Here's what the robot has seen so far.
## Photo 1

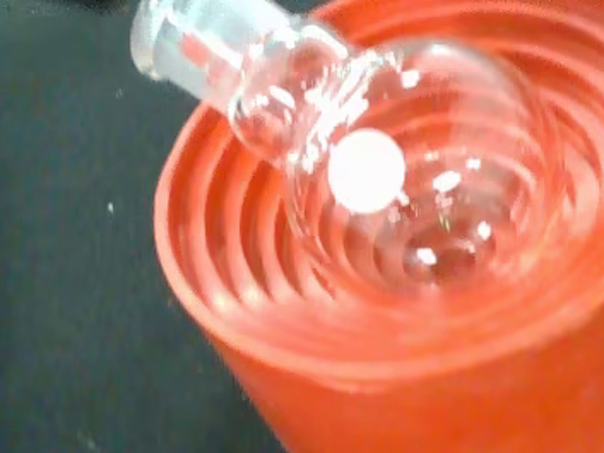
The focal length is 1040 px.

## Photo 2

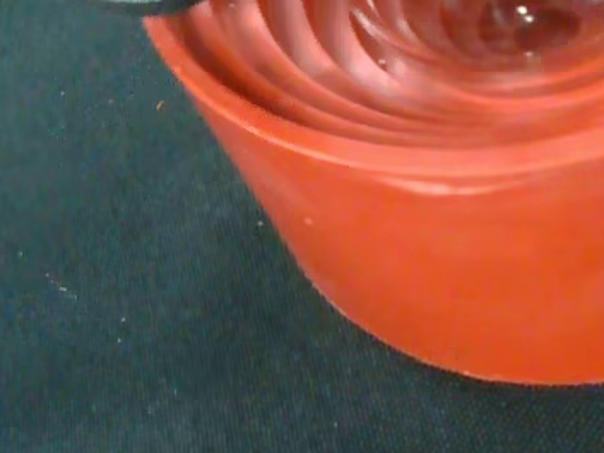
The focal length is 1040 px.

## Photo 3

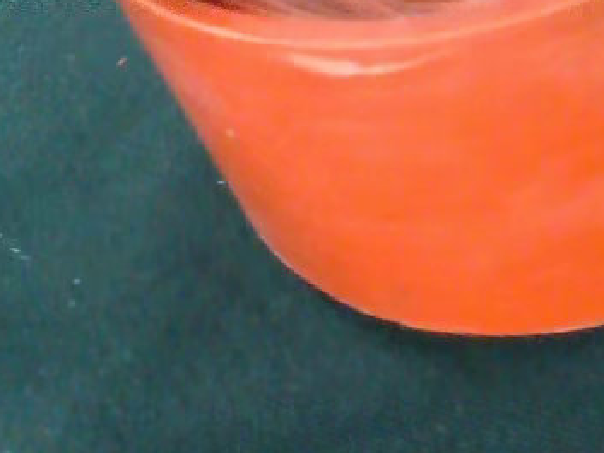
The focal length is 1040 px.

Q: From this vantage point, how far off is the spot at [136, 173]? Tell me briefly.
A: I'd estimate 6.6 inches.
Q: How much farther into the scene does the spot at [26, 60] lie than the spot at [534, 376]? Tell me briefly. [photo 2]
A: About 2.9 inches.
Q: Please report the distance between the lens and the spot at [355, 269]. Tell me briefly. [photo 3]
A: Depth: 5.0 inches.
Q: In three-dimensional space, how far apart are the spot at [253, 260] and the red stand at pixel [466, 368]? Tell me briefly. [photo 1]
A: About 2.0 inches, straight-line.
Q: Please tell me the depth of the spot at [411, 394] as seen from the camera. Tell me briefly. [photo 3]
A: Somewhere near 5.2 inches.
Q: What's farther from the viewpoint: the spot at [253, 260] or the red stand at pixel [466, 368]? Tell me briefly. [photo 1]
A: The spot at [253, 260] lies farther out.
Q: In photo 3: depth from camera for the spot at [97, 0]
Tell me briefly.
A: Roughly 7.6 inches from the viewpoint.
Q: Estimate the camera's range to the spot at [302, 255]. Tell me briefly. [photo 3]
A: 5.3 inches from the camera.
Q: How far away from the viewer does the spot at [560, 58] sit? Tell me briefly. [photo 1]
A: Roughly 7.5 inches from the viewpoint.
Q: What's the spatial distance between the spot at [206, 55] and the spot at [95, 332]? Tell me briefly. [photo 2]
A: Just about 2.4 inches.
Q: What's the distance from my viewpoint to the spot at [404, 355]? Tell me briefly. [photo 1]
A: Around 6.1 inches.
